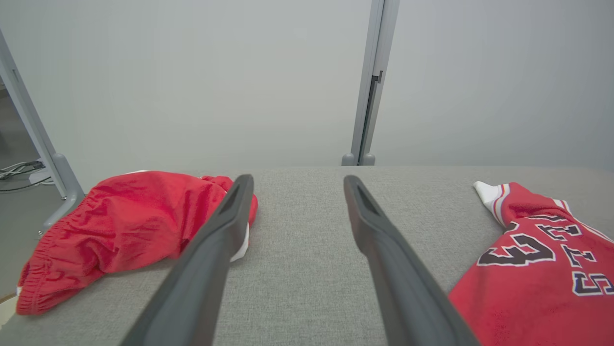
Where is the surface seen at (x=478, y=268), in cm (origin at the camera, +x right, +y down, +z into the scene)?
(18.0, 10.0, 25.0)

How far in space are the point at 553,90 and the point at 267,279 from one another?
3.287 ft

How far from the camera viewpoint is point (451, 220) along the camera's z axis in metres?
0.343

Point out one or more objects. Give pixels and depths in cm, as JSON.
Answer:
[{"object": "shorts", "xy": [116, 221], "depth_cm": 24.8}]

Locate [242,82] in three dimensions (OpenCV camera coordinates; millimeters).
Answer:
(-183, -254, 668)

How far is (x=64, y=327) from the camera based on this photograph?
221mm

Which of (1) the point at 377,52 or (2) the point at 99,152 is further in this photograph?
(2) the point at 99,152

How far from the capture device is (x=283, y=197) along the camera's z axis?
0.388 m

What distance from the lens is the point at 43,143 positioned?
73.3cm

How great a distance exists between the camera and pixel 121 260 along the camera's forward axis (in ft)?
0.832

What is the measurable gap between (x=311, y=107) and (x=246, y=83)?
0.652 ft

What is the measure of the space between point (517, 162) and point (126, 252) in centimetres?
113.1

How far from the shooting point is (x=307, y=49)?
0.630 m

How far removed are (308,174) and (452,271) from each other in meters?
0.266

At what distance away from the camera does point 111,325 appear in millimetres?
224

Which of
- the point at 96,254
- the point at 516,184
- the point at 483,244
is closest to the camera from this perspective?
the point at 96,254

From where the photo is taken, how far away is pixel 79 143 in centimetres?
74.2
